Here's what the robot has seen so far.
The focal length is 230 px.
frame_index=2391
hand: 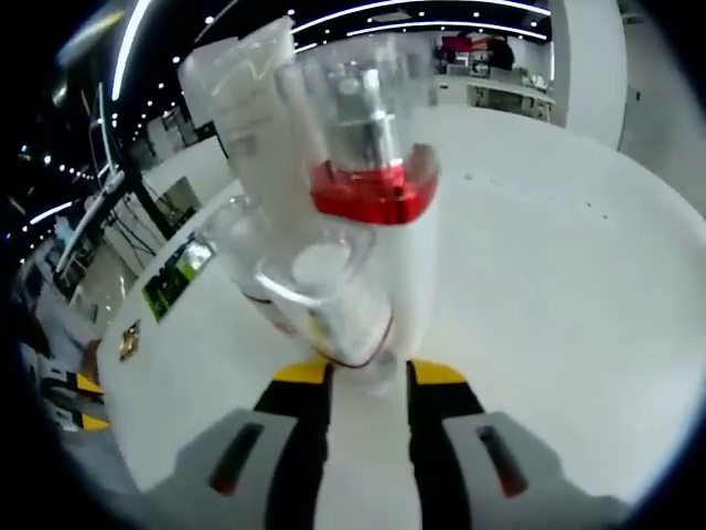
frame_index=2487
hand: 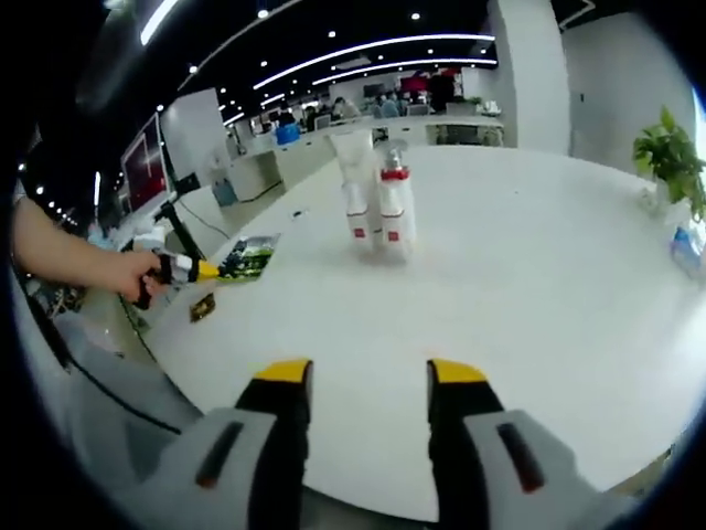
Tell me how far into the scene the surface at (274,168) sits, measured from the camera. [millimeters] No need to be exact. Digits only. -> 3760
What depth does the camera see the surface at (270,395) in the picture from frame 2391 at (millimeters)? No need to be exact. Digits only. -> 67
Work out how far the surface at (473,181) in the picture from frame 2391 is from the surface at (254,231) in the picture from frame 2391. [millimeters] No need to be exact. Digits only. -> 295
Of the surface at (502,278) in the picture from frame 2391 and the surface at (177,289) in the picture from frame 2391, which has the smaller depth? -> surface at (502,278) in the picture from frame 2391
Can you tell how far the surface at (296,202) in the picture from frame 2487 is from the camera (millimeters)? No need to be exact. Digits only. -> 645
